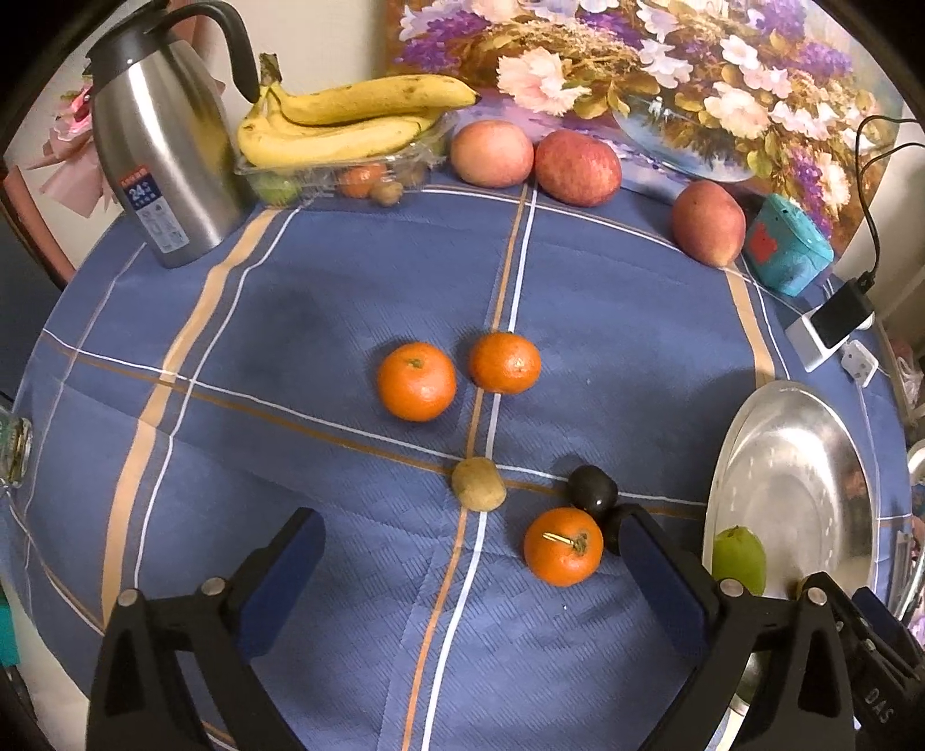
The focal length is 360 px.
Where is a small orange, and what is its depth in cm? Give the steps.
Pixel: (415, 379)
Opposite edges: (416, 342), (416, 421)
Size in pixels = 421 - 342 = 79 px
True size ~ 3.9 cm
Distance = focal length * true size / size in pixels = 360 * 3.9 / 79 = 17.8 cm
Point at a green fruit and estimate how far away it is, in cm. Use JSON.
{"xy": [740, 559], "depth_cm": 13.0}
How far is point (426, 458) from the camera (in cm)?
17.8
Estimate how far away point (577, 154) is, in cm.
22.7
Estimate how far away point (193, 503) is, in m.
0.16
